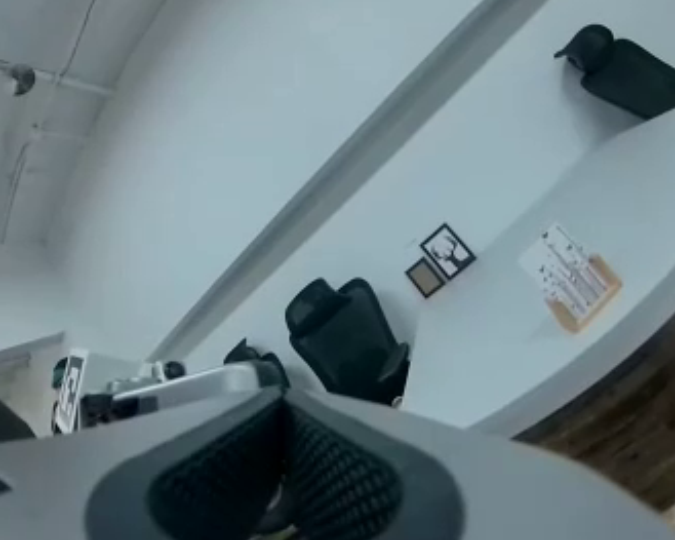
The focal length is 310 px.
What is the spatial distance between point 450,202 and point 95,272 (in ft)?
7.970

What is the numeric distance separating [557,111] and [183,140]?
5.819ft

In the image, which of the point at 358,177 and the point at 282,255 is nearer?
the point at 358,177

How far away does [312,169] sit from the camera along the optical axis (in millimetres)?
1274

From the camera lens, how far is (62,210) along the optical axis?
1.996 meters

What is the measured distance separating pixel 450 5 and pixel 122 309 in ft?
8.417

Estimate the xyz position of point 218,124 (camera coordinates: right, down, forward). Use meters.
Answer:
(-0.586, -0.726, 1.371)

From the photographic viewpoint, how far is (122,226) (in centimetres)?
174.9

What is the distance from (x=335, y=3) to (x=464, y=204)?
1030 millimetres

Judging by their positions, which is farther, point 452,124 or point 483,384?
point 452,124

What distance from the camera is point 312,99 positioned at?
3.953ft

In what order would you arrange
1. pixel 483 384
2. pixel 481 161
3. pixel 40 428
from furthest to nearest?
pixel 40 428 → pixel 481 161 → pixel 483 384

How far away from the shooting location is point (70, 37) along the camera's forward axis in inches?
41.92

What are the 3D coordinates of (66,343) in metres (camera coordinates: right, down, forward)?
(-2.283, 0.687, 2.062)

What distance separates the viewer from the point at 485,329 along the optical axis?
62.7 centimetres

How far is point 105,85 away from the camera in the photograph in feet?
4.898

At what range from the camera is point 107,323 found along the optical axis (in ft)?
6.581

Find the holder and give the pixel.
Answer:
(577,280)
